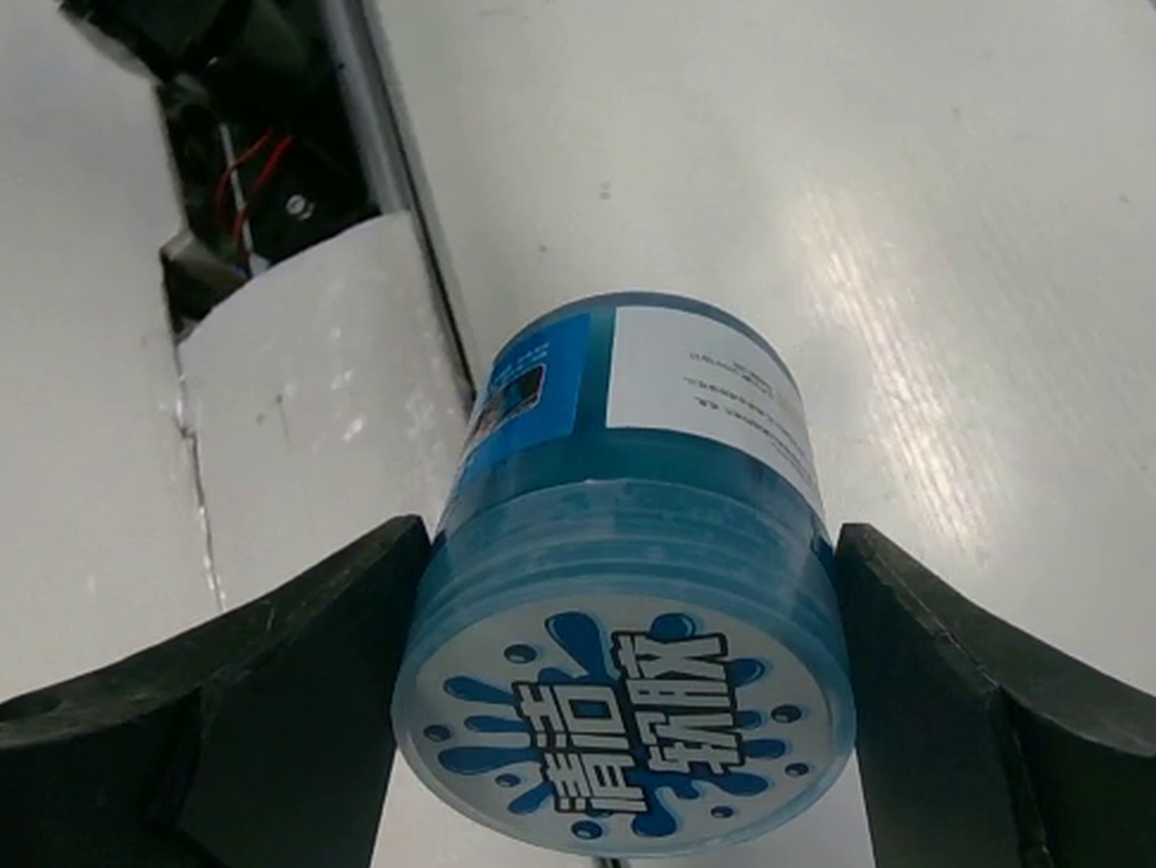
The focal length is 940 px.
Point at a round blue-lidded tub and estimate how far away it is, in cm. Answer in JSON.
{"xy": [626, 678], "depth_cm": 11.7}
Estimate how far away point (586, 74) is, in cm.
45.7
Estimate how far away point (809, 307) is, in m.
0.40
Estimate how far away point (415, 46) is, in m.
0.49
